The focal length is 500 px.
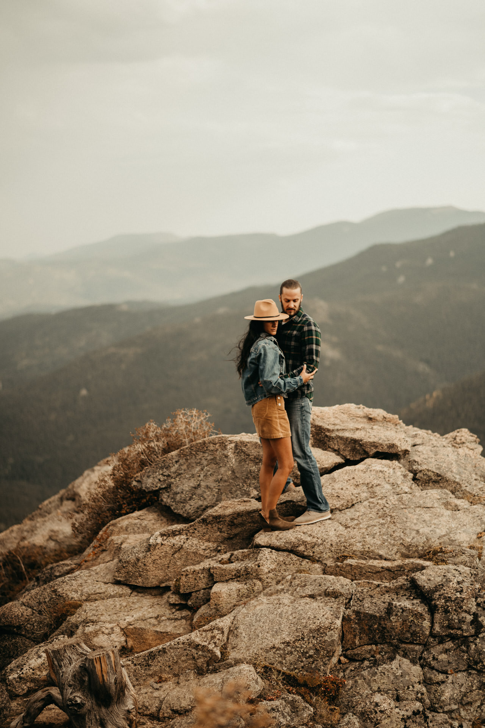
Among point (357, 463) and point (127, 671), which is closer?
point (127, 671)

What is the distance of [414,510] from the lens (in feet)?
24.3

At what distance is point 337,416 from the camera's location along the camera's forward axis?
10508 mm

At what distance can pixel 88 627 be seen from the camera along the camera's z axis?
667 centimetres

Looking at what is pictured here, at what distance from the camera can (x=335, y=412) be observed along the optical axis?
10719 millimetres

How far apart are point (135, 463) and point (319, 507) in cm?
496

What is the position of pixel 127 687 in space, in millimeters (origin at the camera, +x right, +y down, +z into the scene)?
(-1166, 3294, 5102)

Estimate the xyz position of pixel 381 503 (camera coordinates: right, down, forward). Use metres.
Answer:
(2.12, 2.12, 7.63)

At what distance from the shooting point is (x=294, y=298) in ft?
21.6

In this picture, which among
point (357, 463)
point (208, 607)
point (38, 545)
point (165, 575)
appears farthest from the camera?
point (38, 545)

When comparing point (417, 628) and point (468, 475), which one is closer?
point (417, 628)

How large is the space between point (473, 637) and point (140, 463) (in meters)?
7.38

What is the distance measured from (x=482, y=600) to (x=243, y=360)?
151 inches

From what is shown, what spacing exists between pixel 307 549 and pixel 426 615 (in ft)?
6.04

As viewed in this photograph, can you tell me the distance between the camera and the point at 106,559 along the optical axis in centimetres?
853

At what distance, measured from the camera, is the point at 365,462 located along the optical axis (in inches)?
347

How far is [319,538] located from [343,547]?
0.33 metres

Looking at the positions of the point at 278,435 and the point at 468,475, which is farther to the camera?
the point at 468,475

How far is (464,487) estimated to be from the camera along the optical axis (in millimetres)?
8383

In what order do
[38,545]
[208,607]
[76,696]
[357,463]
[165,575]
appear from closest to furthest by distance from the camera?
[76,696], [208,607], [165,575], [357,463], [38,545]

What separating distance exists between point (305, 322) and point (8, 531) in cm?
1269

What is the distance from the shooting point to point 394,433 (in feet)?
31.8

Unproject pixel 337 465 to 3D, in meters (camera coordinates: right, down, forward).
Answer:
(1.75, 1.85, 9.20)
